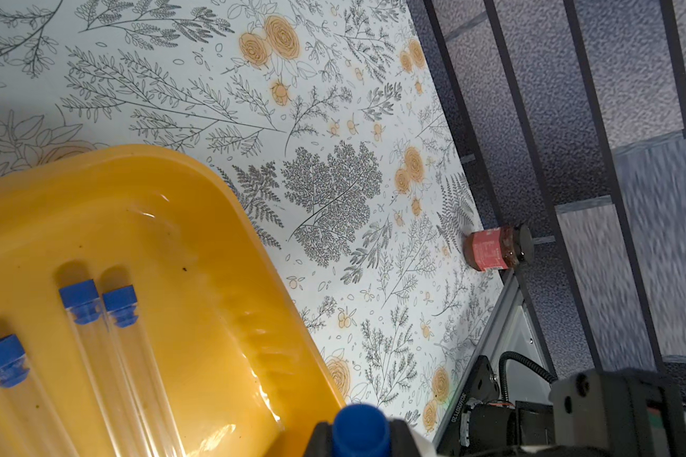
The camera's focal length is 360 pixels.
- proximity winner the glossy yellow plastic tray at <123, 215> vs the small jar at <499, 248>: The glossy yellow plastic tray.
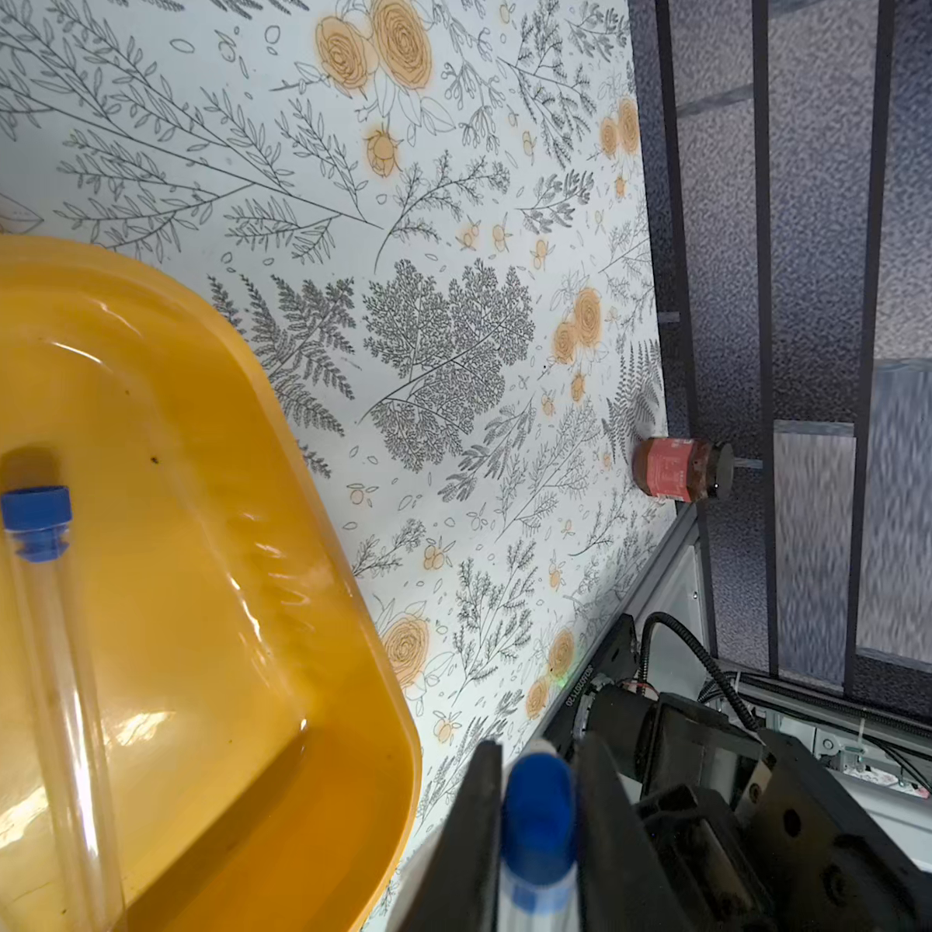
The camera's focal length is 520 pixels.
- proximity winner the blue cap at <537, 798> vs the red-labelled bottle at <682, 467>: The blue cap.
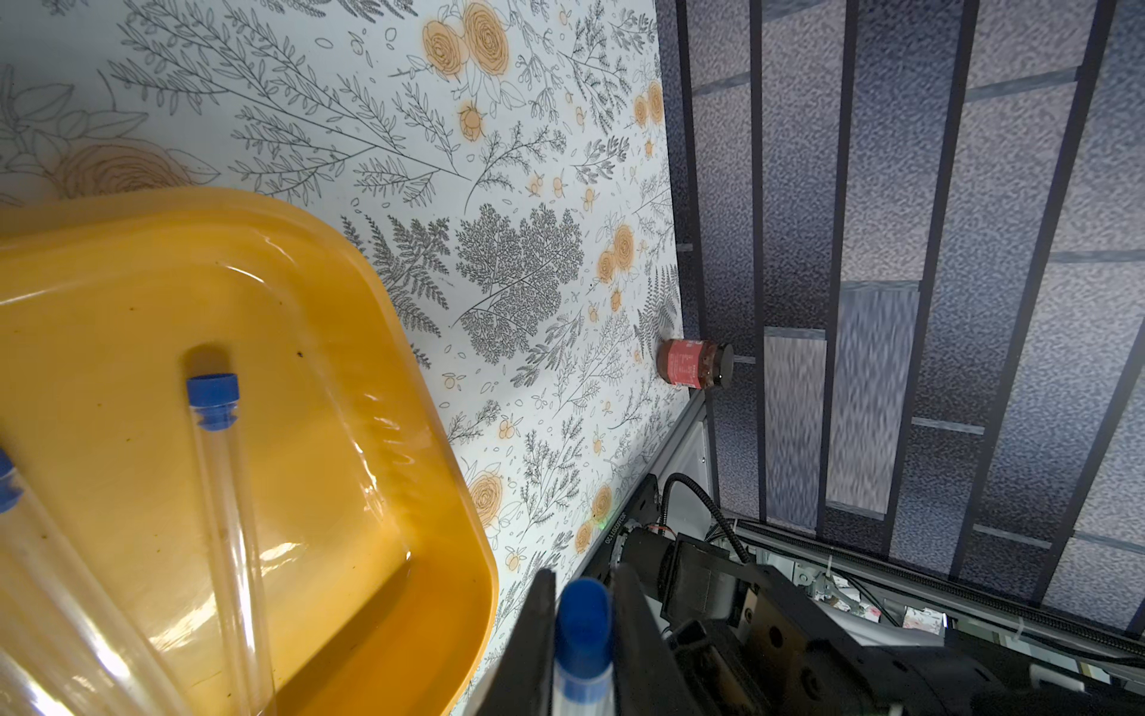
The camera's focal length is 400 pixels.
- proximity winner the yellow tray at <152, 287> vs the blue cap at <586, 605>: The blue cap.
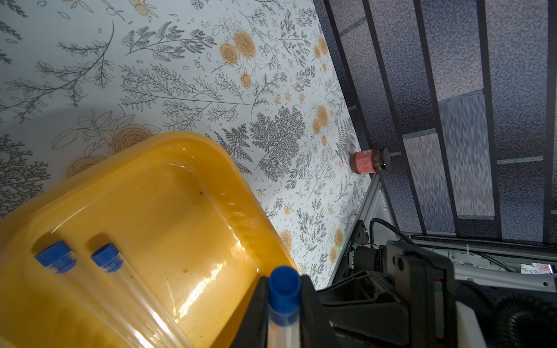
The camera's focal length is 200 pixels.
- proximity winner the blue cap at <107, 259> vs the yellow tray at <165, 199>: The blue cap.
